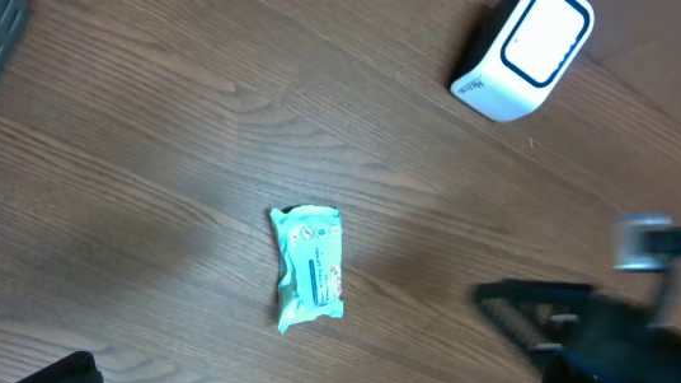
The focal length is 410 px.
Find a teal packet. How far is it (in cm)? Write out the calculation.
Location: (308, 228)
Edges: (305, 205), (313, 318)
Size in pixels = sqrt((313 - 305)**2 + (318 - 205)**2) = 113 px
Real size ~ 11.6 cm
Distance from the camera = focal length * real size / size in pixels = 410 * 11.6 / 113 = 42.1 cm
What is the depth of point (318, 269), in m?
0.416
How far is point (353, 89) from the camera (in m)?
0.450
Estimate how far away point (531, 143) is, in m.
0.519
